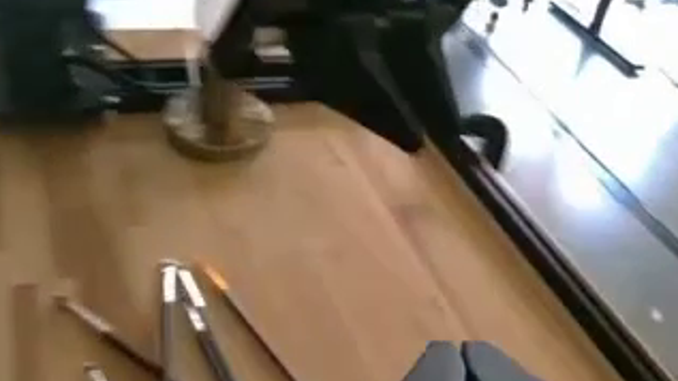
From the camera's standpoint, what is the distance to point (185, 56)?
767 millimetres

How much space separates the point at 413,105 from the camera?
41.2 centimetres

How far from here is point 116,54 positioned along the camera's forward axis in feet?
2.401

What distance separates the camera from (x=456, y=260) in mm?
588

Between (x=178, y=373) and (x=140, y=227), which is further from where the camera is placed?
(x=140, y=227)

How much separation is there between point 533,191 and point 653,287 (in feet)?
1.618

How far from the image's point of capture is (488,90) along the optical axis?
272.7 centimetres

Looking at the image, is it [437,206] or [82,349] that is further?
[437,206]

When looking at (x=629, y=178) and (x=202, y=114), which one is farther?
(x=629, y=178)

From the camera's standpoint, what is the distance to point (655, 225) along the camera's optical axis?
2.144 m

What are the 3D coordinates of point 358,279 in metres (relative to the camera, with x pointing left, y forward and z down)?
(-0.017, 0.554, 0.072)

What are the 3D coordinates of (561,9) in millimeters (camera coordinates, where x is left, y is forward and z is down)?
(-1136, 3502, -915)

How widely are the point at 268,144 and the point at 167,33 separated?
21.6cm

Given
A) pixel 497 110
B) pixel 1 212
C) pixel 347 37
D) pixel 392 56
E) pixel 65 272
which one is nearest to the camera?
pixel 347 37

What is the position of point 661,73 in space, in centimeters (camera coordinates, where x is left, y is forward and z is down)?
(-148.5, 309.5, -53.6)

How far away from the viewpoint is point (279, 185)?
642 millimetres

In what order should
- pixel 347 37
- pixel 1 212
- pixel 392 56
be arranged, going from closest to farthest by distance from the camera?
pixel 347 37, pixel 392 56, pixel 1 212

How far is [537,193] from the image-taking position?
7.228ft

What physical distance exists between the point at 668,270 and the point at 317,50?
6.237 feet

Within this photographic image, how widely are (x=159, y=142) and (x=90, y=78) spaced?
0.094m

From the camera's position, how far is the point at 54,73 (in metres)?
0.661

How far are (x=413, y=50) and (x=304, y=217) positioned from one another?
0.239 meters

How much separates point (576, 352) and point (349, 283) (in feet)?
0.608
